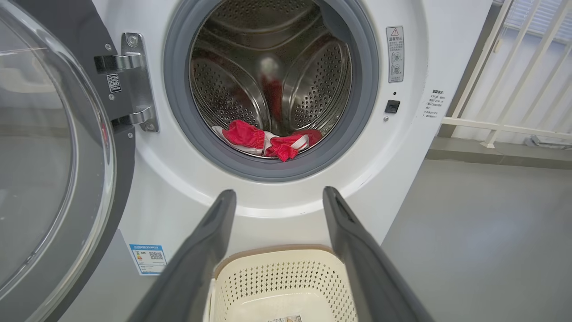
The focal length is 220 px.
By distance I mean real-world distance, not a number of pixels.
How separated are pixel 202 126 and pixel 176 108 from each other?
0.048m

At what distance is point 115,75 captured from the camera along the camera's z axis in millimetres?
240

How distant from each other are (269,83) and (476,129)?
1.333 metres

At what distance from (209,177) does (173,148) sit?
76 millimetres

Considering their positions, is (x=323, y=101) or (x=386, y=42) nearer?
(x=386, y=42)

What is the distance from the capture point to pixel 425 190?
36.98 inches

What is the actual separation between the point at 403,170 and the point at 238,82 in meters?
0.441

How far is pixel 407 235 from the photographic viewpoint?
27.36 inches

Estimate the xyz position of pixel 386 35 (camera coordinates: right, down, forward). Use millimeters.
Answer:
(142, -170, 299)

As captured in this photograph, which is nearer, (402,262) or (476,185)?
(402,262)

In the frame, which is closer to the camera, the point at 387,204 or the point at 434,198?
the point at 387,204

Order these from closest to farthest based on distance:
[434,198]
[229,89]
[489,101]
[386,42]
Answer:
[386,42], [229,89], [434,198], [489,101]

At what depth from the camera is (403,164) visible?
0.391 metres

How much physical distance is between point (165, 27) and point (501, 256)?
3.377 ft

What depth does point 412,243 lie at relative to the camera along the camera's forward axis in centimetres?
66.8

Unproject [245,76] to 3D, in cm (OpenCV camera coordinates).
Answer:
(-10.5, -21.1, 57.2)

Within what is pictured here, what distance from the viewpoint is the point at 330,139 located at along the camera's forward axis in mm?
397

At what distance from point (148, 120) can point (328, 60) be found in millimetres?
451

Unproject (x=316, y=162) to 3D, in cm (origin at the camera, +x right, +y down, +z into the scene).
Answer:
(5.6, 1.0, 39.1)

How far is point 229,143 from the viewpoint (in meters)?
0.418

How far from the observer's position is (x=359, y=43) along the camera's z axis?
30.0cm

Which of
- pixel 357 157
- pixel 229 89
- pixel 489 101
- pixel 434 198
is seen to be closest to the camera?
pixel 357 157

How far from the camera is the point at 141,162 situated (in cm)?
33.3
